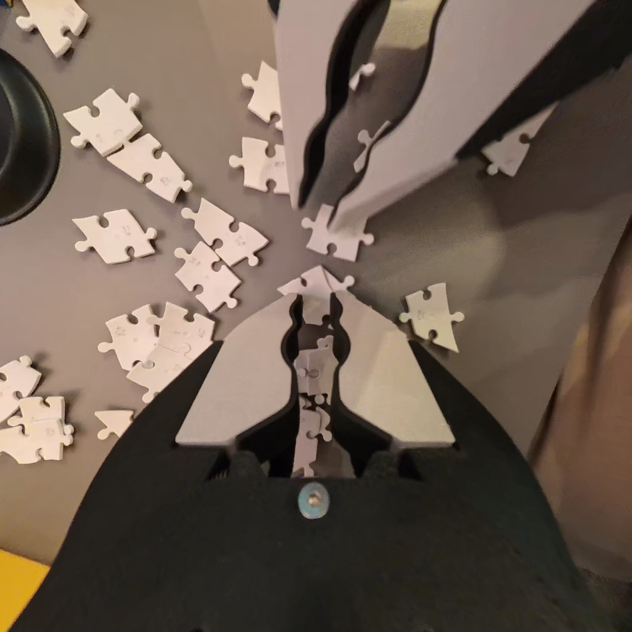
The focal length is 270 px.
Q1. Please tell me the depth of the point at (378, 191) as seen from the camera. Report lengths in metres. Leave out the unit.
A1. 0.097

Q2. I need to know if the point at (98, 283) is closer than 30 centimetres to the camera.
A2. yes

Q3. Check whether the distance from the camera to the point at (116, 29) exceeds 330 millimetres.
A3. no

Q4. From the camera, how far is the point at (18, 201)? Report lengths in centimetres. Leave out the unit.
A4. 13.6

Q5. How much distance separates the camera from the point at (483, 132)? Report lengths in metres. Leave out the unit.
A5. 0.072

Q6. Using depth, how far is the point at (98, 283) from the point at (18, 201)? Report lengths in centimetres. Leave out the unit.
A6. 5.3

